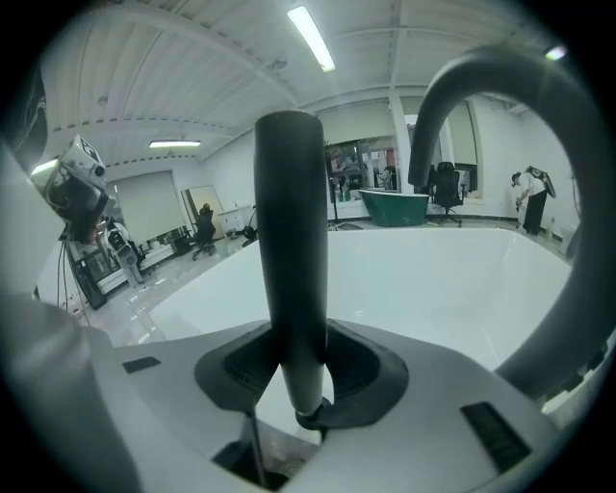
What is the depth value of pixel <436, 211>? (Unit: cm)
~208.4 centimetres
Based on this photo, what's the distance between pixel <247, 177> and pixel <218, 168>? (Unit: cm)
~110.7 centimetres
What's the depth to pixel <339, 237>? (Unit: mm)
~645 millimetres
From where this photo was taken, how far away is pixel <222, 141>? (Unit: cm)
~291.4 centimetres
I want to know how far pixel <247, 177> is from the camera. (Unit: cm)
~328.9 centimetres
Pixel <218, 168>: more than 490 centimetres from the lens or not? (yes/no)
no
